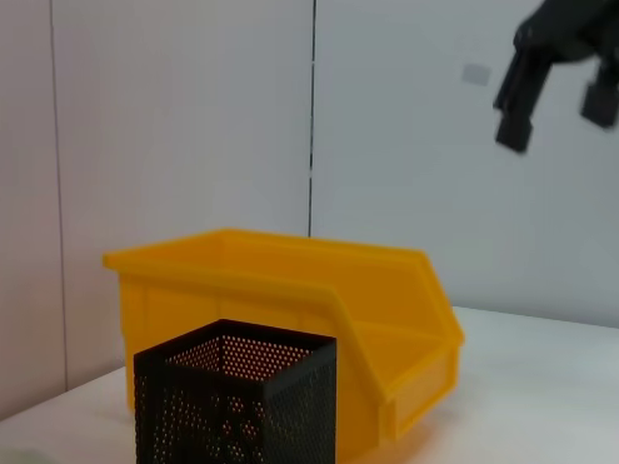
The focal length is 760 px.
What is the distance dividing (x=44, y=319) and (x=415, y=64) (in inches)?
19.29

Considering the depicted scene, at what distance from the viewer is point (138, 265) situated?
503 mm

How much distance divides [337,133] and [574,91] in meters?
0.267

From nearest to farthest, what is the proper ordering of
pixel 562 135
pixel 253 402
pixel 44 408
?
pixel 253 402 < pixel 44 408 < pixel 562 135

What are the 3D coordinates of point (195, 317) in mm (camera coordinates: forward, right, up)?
(491, -73, -55)

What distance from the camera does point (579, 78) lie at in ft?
2.591

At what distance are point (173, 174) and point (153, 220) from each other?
0.159 ft

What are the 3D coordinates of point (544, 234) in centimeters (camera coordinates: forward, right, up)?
(82.6, 25.5, -0.3)

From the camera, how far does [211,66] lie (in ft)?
2.402

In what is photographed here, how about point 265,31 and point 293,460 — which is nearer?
point 293,460

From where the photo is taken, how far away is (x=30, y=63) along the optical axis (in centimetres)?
54.8

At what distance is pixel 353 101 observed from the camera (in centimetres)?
88.9

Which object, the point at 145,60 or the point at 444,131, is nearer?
the point at 145,60

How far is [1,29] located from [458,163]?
19.65 inches

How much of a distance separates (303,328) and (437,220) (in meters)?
0.452

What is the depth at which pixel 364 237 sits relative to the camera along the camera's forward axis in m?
0.907

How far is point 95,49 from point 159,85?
0.079 meters

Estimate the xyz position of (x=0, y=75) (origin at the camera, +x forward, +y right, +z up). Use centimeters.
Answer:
(52.8, -20.9, 10.6)

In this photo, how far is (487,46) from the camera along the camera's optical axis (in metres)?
0.822

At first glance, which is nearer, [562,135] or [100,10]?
[100,10]

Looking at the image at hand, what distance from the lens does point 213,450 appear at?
0.331 meters

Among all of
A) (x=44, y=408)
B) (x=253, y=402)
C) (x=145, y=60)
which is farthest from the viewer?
(x=145, y=60)

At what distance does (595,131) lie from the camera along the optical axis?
2.596 feet
